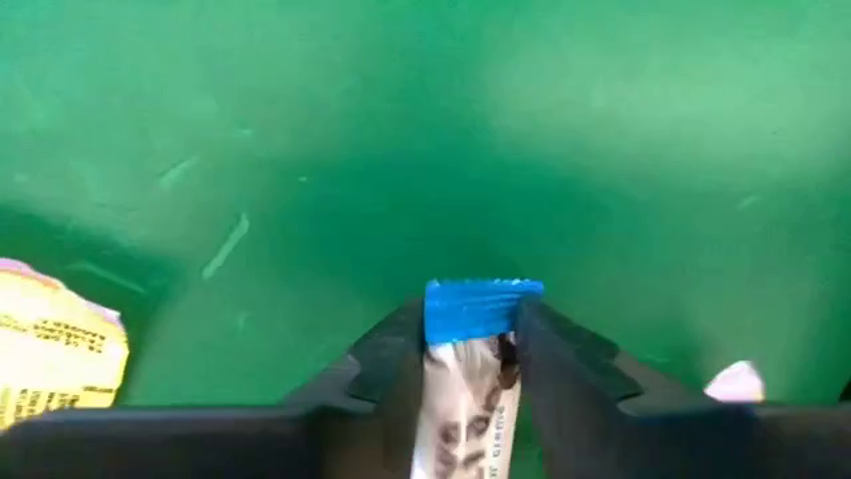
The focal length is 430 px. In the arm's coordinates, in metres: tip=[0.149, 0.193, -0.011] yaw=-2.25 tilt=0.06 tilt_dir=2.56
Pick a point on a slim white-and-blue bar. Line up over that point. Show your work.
Slim white-and-blue bar: pixel (468, 359)
Going straight down, the gripper lands at: (473, 313)
Offset right in the image ≈ -0.003 m
Offset up in the image ≈ 0.000 m
Image right, in the arm's axes = (cos(yaw), sin(yaw)) = (cos(-2.25), sin(-2.25)) = (-0.628, -0.778)
Image up, in the arm's axes = (-sin(yaw), cos(yaw)) = (0.778, -0.628)
Move = offset right · image right + offset up · image up = -0.003 · (-0.628, -0.778) + 0.000 · (0.778, -0.628) = (0.002, 0.002) m
New position = tip + move = (0.149, 0.193) + (0.002, 0.002) = (0.151, 0.195) m
Length of the move = √(0.002² + 0.002²) = 0.003 m
Already lined up (within 0.02 m)? 0.003 < 0.02, so yes
